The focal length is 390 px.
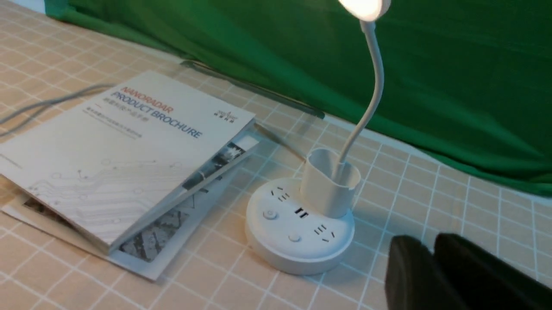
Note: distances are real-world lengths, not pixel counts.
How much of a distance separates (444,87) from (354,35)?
158 mm

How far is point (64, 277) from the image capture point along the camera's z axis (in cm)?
40.5

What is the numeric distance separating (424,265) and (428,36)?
0.540 m

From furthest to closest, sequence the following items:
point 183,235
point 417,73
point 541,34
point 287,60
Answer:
point 287,60 > point 417,73 > point 541,34 > point 183,235

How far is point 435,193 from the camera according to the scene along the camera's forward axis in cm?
58.0

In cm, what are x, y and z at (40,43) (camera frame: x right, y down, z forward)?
(-43.2, -21.3, 72.0)

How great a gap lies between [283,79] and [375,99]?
312 millimetres

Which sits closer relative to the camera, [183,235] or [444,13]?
[183,235]

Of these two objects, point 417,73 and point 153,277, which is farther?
point 417,73

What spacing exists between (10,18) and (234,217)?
65.5 cm

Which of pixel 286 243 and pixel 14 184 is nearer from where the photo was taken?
pixel 286 243

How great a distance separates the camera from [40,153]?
474 mm

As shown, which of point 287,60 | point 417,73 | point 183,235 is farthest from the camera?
point 287,60

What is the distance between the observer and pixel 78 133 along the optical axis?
513 millimetres

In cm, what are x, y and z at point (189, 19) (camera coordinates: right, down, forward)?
(-15.7, -25.5, 71.3)

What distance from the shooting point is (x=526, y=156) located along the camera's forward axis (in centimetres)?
59.7

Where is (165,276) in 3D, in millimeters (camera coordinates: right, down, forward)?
(-119, 127, 424)

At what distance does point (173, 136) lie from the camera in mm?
534

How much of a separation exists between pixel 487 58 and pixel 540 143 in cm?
15.4

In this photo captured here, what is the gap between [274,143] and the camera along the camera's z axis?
61.1cm

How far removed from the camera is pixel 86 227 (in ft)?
1.346

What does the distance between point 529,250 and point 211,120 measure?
0.469 m

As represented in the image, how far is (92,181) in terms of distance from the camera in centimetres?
45.7
